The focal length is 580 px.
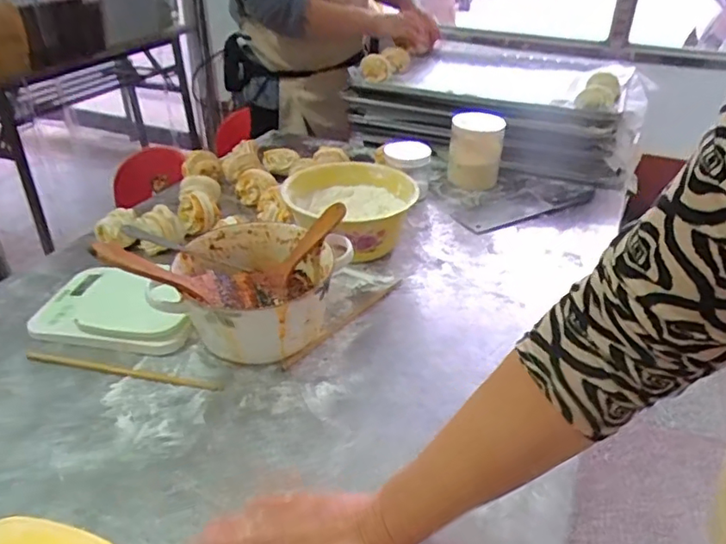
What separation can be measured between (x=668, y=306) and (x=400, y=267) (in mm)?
553

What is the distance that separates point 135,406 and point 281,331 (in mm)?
173

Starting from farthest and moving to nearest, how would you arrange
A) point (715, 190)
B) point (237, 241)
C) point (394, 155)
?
1. point (394, 155)
2. point (237, 241)
3. point (715, 190)

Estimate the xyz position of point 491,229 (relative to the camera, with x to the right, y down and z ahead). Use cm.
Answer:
(21.5, -7.1, 95.8)

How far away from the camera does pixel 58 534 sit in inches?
18.82

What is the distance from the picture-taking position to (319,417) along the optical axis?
2.022ft

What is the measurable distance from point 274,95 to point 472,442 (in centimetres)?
118.4

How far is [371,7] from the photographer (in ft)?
4.640

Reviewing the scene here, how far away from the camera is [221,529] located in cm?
48.8

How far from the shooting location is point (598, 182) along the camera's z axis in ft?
3.765

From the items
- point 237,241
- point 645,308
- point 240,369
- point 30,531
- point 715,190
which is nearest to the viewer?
point 715,190

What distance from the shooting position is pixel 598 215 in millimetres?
1020

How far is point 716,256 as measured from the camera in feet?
0.940

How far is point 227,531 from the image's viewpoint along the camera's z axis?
48.7 centimetres

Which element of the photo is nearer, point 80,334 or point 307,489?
point 307,489

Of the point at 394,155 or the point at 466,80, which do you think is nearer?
the point at 394,155

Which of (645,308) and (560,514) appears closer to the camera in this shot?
(645,308)

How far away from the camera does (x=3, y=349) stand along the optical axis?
2.311 feet

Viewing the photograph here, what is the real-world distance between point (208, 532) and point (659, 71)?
2420 mm

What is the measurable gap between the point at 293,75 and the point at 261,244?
81.6 cm

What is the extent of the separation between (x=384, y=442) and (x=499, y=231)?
0.478m

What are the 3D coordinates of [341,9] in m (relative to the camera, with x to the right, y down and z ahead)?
(-0.051, -0.638, 1.402)

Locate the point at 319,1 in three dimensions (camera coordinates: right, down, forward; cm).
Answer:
(-10.0, -62.1, 132.8)
